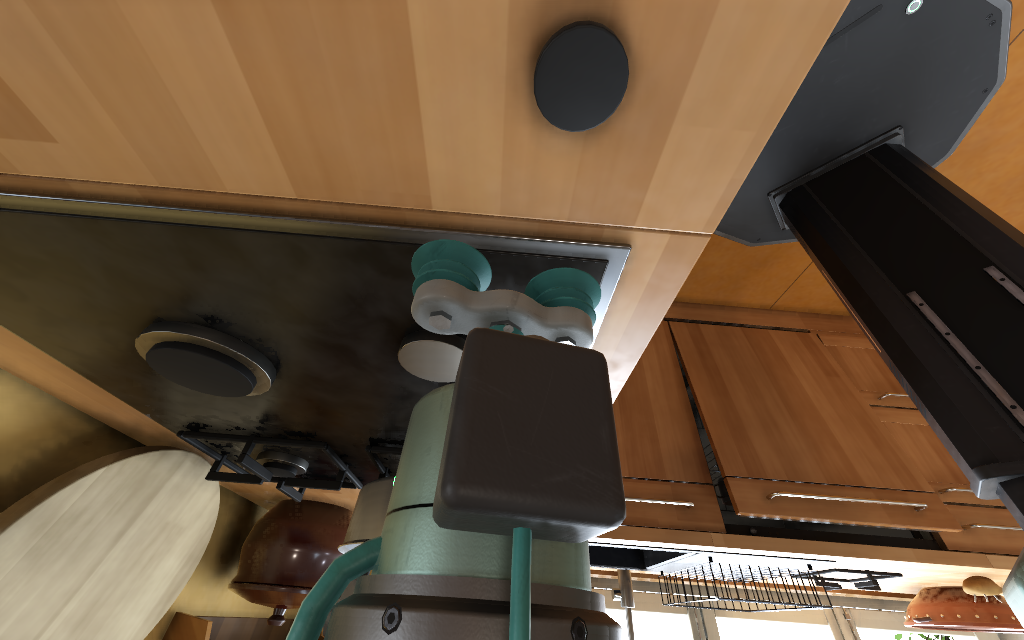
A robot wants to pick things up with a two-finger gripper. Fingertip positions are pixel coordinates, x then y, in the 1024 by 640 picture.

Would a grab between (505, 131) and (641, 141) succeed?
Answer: No

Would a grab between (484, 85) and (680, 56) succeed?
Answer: Yes

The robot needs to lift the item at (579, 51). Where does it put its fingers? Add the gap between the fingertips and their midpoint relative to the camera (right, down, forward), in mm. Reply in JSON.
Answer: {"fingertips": [[511, 101], [654, 50]], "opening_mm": 62, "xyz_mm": [29, -105, 158]}

